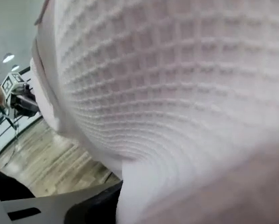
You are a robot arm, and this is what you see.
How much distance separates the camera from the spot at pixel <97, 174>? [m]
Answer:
0.64 m.
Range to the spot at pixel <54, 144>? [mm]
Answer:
928 mm.
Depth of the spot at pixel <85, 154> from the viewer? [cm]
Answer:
80 cm.
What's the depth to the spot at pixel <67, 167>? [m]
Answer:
0.68 m.
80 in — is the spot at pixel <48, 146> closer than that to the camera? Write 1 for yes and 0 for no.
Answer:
1
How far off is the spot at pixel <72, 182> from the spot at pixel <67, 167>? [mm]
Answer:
168 mm.
